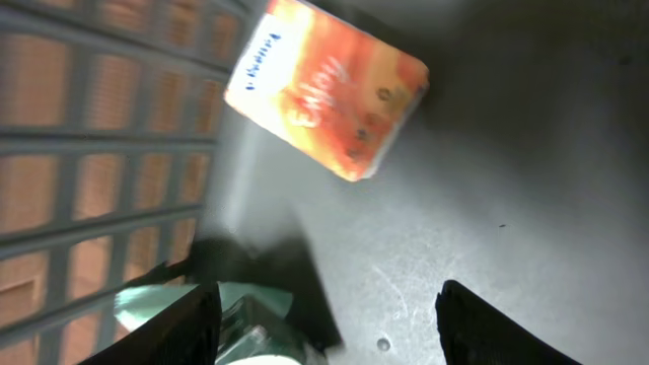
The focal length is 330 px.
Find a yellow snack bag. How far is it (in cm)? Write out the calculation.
Location: (328, 86)
Edges: (246, 46), (399, 128)
Apparent size = sqrt((399 - 246)^2 + (128 - 46)^2) = 174 px
Actual size ≈ 7.5 cm
Depth = focal length * actual size / apparent size = 330 * 7.5 / 174 = 14.2 cm
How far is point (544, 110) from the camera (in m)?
0.133
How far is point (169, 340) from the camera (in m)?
0.071
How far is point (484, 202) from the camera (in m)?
0.144
